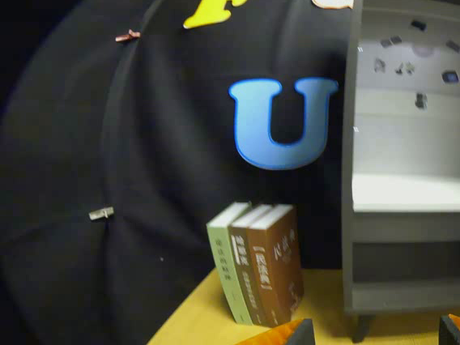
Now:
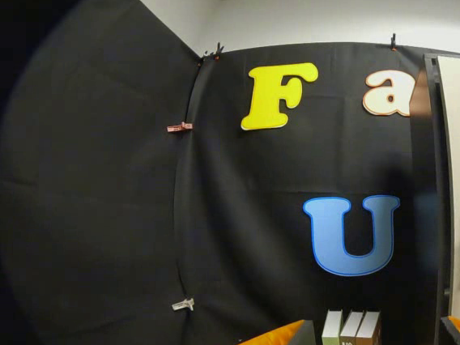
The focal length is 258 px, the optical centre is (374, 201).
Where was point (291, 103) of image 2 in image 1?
[238, 2]
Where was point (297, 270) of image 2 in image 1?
[219, 168]
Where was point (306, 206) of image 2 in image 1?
[233, 90]
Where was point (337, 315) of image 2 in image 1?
[241, 207]
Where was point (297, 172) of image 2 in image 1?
[230, 58]
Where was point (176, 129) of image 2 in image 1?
[123, 39]
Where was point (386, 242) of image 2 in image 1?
[318, 130]
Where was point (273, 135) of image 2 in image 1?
[213, 29]
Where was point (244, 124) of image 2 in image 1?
[187, 23]
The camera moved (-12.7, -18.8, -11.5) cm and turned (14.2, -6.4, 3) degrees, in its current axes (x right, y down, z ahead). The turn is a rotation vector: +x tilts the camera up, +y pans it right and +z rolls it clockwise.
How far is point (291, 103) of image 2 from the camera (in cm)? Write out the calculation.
In image 1: (238, 2)
Lens distortion: too large to triangulate
Depth by eye ≈ 83.9 cm
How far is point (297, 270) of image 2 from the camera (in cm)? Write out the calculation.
In image 1: (219, 168)
Lens distortion: too large to triangulate
Depth by eye ≈ 82.6 cm
